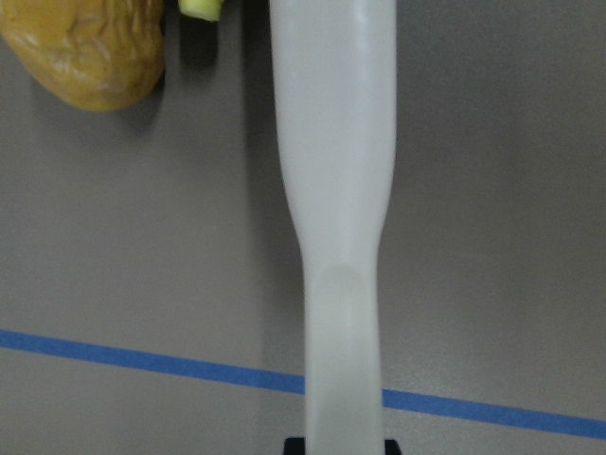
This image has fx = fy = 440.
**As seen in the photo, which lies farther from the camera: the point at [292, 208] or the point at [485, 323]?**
point at [485, 323]

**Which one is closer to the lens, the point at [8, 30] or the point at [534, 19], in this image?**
point at [8, 30]

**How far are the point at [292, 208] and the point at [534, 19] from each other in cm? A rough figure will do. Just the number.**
14

